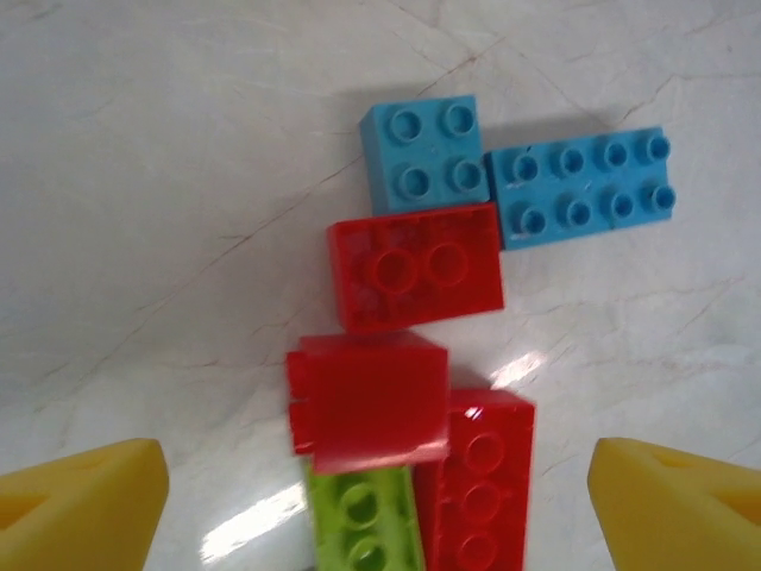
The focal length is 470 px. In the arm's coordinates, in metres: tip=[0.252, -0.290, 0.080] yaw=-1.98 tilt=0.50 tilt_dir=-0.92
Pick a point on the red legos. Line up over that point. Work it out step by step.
Red legos: pixel (414, 268)
Where the gripper would land: (346, 419)
Error right in the picture ≈ 0.021 m
Error up in the picture ≈ 0.040 m
Picture right, in the arm's axes = (cos(yaw), sin(yaw)) = (cos(-1.98), sin(-1.98)) = (-0.398, -0.917)
Picture up, in the arm's axes = (-sin(yaw), cos(yaw)) = (0.917, -0.398)
Move = error right × picture right + error up × picture up = 0.021 × (-0.398, -0.917) + 0.040 × (0.917, -0.398) = (0.028, -0.035) m
Target = tip + move = (0.252, -0.290) + (0.028, -0.035) = (0.280, -0.325) m
Length of the move = √(0.028² + (-0.035)²) = 0.045 m
Lined up before the move (within 0.02 m)? 0.045 ≥ 0.02, so no
